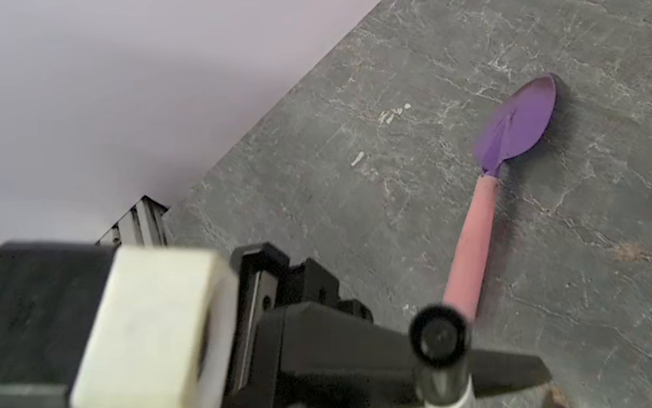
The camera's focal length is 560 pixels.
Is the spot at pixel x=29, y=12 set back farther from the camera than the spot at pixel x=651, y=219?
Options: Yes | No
Yes
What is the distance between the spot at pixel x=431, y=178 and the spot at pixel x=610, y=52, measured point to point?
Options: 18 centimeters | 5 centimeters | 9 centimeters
18 centimeters
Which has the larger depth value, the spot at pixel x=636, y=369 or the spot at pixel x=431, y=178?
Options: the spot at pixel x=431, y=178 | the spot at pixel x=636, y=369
the spot at pixel x=431, y=178
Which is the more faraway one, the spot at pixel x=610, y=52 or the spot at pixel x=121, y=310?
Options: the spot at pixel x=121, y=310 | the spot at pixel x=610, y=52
the spot at pixel x=610, y=52
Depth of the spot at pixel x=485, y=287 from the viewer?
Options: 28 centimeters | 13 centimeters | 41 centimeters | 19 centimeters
41 centimeters
